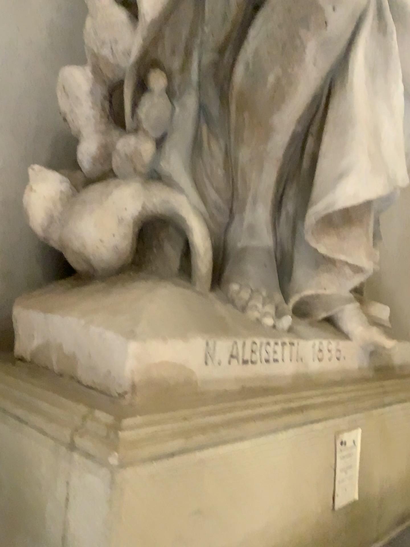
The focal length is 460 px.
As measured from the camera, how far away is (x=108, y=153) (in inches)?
54.0

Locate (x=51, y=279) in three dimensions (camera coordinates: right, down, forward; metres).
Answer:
(-0.61, 0.03, 1.79)

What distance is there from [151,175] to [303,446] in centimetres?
88

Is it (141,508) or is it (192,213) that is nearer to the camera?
(141,508)

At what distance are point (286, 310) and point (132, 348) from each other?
594 millimetres

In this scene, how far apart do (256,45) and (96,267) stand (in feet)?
2.44

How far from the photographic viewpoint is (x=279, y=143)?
1314 mm

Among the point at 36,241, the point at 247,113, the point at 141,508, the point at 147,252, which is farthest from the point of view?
the point at 36,241

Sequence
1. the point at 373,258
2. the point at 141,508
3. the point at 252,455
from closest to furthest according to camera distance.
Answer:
the point at 141,508
the point at 252,455
the point at 373,258

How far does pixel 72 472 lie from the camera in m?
0.82

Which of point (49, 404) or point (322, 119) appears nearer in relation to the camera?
point (49, 404)

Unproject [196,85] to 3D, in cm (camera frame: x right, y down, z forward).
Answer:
(-3, -53, 131)

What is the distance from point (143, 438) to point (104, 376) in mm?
183

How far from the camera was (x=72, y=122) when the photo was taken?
4.58 ft

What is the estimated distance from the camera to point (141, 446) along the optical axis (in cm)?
81

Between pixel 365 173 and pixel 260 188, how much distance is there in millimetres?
371

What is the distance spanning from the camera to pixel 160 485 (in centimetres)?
83

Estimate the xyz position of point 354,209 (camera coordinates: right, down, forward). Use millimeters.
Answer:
(420, -176, 1294)

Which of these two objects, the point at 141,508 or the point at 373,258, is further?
the point at 373,258

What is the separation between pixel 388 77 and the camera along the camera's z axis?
1230 mm

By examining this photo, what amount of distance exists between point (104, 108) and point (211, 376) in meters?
0.85

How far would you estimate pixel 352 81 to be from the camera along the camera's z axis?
116 centimetres

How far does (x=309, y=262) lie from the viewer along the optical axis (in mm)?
1375
